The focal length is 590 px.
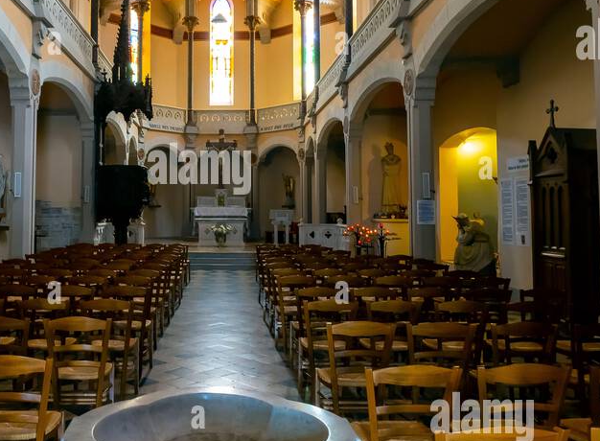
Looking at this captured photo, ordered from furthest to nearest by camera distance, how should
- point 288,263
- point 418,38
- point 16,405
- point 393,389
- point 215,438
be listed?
point 418,38, point 288,263, point 393,389, point 16,405, point 215,438

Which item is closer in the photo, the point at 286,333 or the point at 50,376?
the point at 50,376

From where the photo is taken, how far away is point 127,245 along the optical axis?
11797 mm

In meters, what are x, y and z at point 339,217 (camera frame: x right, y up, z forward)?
(1.13, 0.10, 19.09)

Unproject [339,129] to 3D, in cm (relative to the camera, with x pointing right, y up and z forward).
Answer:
(107, 267, 1794)

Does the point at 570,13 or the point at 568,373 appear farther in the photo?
the point at 570,13

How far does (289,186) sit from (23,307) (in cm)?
1975

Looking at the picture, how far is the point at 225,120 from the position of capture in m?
23.8

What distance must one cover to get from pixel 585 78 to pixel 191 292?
267 inches

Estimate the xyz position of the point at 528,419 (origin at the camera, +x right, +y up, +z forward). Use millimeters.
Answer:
(889, -796, 2577)

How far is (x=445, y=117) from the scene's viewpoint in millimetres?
12630

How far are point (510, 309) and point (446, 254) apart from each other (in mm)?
8715

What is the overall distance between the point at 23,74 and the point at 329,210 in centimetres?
1301

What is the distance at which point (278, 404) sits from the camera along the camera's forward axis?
7.84 feet

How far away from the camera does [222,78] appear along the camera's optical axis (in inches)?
977

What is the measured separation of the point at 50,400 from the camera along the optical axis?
10.8 ft

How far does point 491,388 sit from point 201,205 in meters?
14.7

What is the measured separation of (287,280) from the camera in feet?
18.9

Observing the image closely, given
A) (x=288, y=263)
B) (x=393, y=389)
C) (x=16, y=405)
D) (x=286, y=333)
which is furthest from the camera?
(x=288, y=263)

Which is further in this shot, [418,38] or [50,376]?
[418,38]

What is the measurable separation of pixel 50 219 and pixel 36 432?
1178 cm

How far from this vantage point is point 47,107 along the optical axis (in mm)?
13755

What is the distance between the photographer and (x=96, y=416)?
81.5 inches
